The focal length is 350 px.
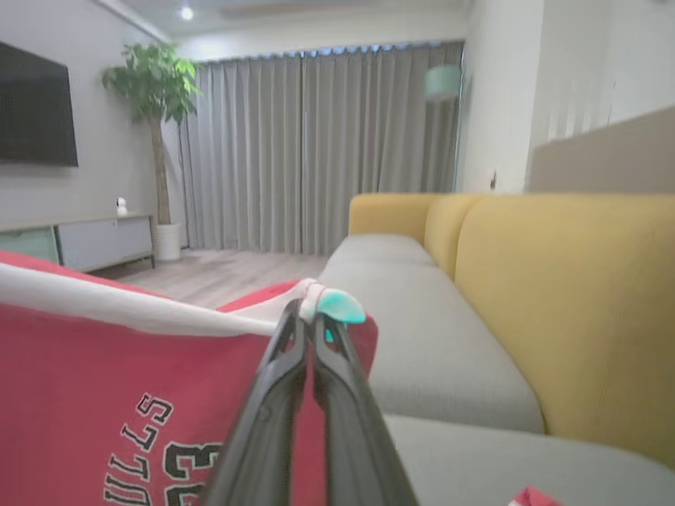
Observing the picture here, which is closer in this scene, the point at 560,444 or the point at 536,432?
the point at 560,444

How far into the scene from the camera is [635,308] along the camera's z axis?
1.622ft

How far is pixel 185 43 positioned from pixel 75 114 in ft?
5.39

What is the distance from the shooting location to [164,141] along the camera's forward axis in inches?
138.96

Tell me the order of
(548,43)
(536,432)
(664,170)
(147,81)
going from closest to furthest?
(536,432), (664,170), (548,43), (147,81)

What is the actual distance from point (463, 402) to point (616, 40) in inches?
67.37

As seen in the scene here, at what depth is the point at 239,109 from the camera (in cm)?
374.1

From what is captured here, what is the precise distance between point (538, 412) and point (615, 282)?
25.8 cm

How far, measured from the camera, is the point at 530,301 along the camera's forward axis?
2.470 feet

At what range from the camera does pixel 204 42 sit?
357.6 cm

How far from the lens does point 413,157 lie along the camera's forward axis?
3627 mm

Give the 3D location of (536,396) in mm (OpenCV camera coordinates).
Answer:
(373, 270, 660)

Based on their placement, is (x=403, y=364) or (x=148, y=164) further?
(x=148, y=164)

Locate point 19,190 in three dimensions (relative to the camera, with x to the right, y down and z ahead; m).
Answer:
(-2.054, -0.417, 2.056)

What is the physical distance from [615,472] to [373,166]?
3.48m

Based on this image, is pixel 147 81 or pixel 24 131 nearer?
pixel 24 131

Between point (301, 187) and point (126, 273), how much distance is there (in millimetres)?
1940

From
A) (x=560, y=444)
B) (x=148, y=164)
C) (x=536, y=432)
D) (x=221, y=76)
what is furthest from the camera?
(x=221, y=76)

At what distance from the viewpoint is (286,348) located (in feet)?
0.27

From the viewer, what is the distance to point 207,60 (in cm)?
360.9

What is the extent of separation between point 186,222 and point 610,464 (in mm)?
4201

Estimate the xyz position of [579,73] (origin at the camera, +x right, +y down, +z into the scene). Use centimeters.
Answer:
(103.7, -77.0, 160.4)

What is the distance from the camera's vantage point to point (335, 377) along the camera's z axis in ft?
0.24
